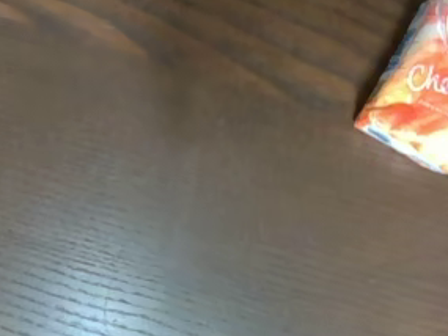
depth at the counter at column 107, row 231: 264 millimeters
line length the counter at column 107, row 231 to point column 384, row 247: 149 millimeters
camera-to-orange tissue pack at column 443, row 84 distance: 246 millimeters
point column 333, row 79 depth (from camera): 272 millimeters
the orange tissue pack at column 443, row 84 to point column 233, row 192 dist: 115 millimeters
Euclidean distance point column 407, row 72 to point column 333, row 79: 38 millimeters
